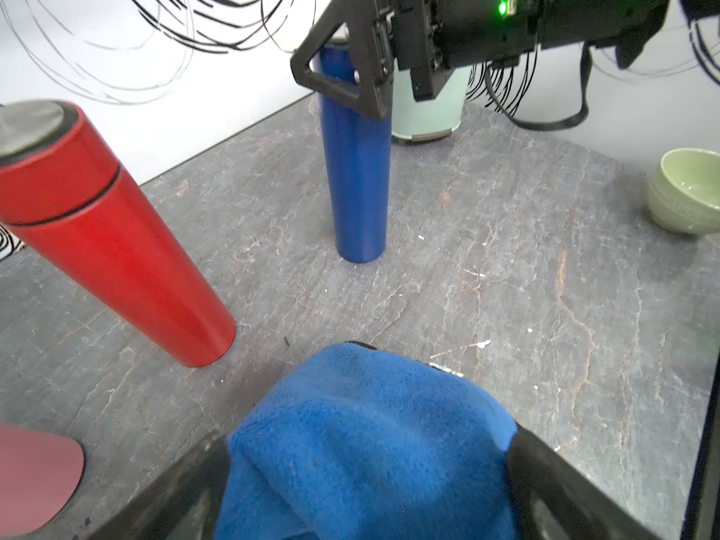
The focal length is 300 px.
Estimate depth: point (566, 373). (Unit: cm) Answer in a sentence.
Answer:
The depth of point (566, 373) is 29.6 centimetres.
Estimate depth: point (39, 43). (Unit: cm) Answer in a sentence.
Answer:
The depth of point (39, 43) is 36.2 centimetres.
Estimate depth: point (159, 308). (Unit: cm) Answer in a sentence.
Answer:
The depth of point (159, 308) is 23.3 centimetres.
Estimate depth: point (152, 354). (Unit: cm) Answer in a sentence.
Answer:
The depth of point (152, 354) is 32.2 centimetres.
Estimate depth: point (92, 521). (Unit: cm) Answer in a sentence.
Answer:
The depth of point (92, 521) is 24.5 centimetres.
